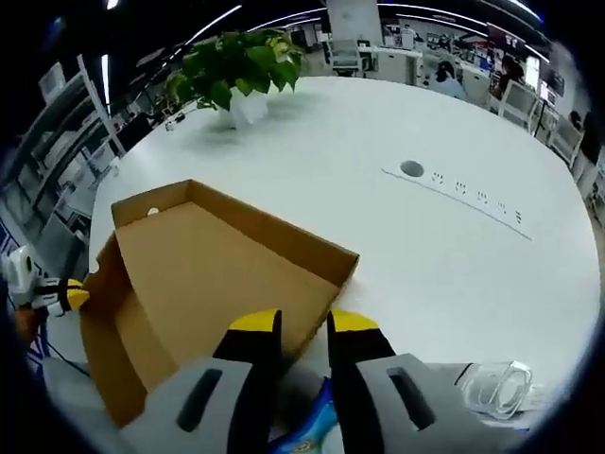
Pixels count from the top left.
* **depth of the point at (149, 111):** 133.7 inches
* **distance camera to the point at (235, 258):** 7.8 inches
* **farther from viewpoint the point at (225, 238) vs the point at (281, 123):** The point at (281, 123)
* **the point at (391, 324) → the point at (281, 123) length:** 18.9 inches
